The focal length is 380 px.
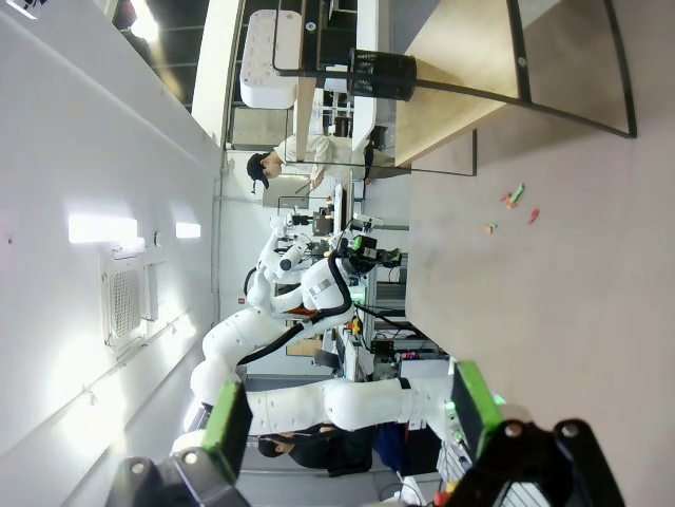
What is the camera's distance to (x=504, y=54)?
1.049 ft

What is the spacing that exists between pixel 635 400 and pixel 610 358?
68 mm

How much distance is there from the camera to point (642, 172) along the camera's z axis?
0.998ft

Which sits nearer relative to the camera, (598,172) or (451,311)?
(598,172)

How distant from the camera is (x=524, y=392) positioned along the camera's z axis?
54.9 cm

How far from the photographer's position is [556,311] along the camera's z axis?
0.490m

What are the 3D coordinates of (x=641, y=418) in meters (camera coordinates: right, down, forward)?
(0.318, 0.156, 0.274)

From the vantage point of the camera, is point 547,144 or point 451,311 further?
point 451,311

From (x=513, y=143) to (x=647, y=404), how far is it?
54.7 centimetres

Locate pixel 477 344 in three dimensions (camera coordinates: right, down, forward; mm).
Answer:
(319, 171, 780)

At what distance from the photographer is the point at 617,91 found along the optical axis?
329 millimetres

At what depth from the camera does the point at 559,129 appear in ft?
1.579

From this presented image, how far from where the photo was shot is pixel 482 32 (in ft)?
1.161

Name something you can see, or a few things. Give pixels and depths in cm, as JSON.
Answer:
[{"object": "shelf", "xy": [463, 63], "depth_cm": 41.2}]

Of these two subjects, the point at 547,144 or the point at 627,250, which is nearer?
the point at 627,250

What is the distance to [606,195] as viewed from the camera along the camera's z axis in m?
0.377

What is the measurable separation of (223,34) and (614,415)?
5562 mm

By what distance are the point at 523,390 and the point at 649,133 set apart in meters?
0.437
